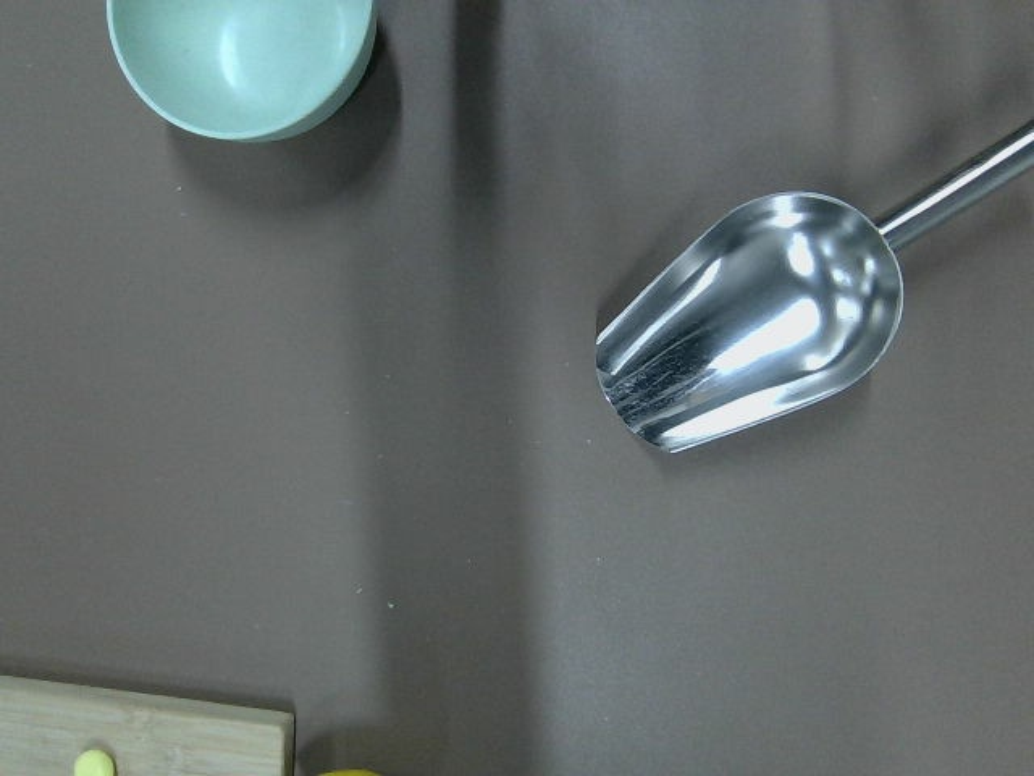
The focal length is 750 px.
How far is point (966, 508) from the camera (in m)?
0.376
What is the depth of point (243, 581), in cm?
42.5
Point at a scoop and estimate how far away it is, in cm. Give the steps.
Position in the image: (773, 314)
Opposite edges: (794, 192), (861, 375)
Size in pixels = sqrt((861 - 794)^2 + (375 - 192)^2) = 195 px
True size ≈ 9.1 cm
Depth = focal length * true size / size in pixels = 750 * 9.1 / 195 = 35.0 cm
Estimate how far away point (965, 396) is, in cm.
37.5
